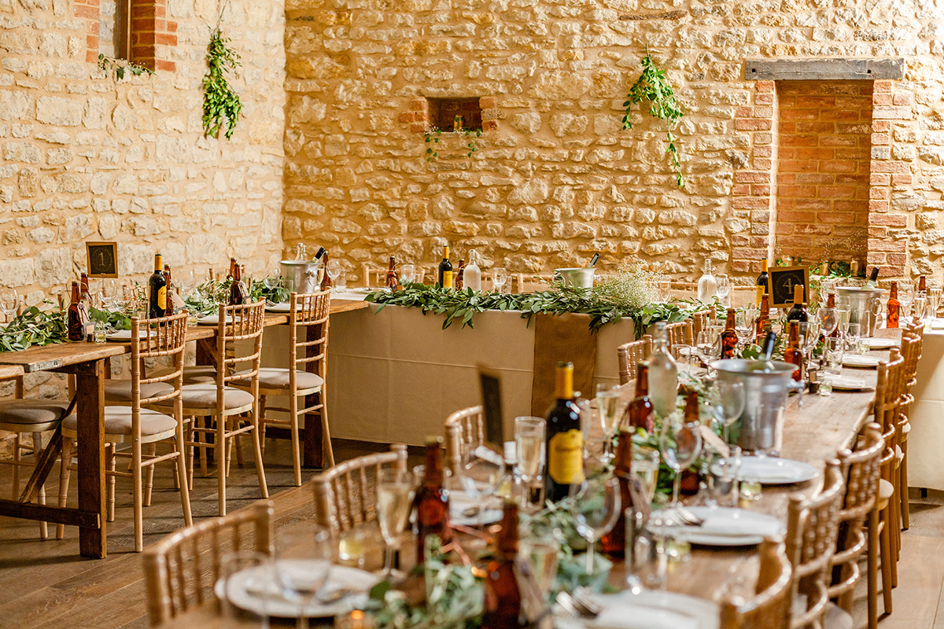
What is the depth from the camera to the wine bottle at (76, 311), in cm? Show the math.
Opposite edges: (77, 281), (77, 341)
Real size parallel to the image plane ~ 24.8 cm
Apparent size = 341 - 281 = 60 px
Focal length ~ 990 px
Distance from the camera = focal length * real size / apparent size = 990 * 24.8 / 60 = 409.2 cm
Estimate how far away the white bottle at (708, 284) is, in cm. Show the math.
Opposite edges: (708, 258), (705, 304)
Real size parallel to the image plane ~ 24.6 cm
Apparent size = sqrt((708 - 705)**2 + (304 - 258)**2) = 46 px
Distance from the camera = focal length * real size / apparent size = 990 * 24.6 / 46 = 529.4 cm
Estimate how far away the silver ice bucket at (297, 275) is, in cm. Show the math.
Opposite edges: (280, 274), (318, 274)
Real size parallel to the image plane ~ 20.5 cm
Apparent size = 318 - 280 = 38 px
Distance from the camera = focal length * real size / apparent size = 990 * 20.5 / 38 = 534.1 cm
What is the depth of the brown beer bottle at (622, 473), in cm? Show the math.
Opposite edges: (633, 428), (611, 554)
Real size parallel to the image plane ~ 24.5 cm
Apparent size = sqrt((633 - 611)**2 + (554 - 428)**2) = 128 px
Distance from the camera = focal length * real size / apparent size = 990 * 24.5 / 128 = 189.5 cm
